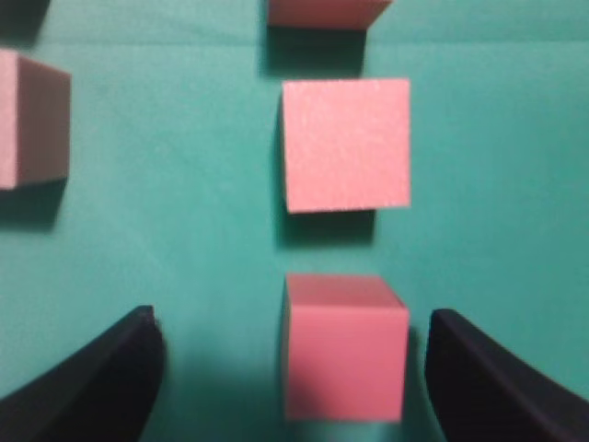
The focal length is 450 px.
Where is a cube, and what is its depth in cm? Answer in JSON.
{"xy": [346, 322], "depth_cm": 11.0}
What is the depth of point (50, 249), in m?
0.13
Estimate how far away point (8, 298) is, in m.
0.13
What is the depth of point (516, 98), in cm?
13.5
